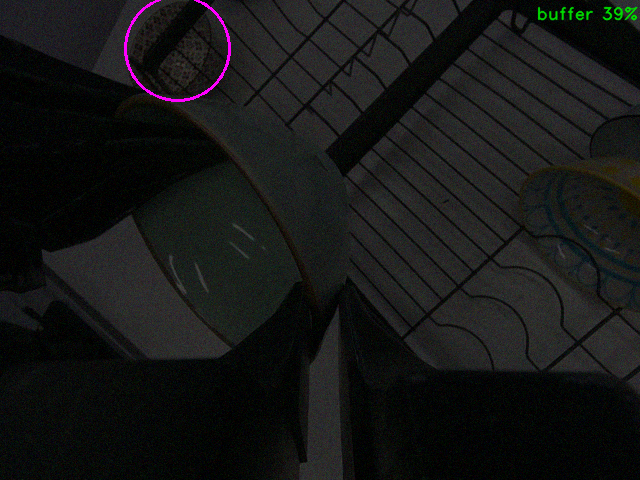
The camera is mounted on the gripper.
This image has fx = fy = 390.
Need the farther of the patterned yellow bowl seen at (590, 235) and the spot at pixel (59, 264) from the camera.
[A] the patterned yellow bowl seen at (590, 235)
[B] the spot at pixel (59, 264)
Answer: B
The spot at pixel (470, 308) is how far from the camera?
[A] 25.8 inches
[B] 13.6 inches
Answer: B
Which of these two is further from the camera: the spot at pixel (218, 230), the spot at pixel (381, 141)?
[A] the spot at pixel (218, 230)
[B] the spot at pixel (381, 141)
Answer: B
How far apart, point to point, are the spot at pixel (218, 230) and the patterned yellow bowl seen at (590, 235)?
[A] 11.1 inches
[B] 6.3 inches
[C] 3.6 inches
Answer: A
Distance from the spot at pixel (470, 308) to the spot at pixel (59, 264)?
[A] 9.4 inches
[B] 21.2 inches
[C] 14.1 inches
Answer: B
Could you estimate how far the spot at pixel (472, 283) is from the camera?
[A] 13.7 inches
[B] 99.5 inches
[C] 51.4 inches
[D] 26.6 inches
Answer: A
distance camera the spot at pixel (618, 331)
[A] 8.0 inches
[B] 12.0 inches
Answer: B
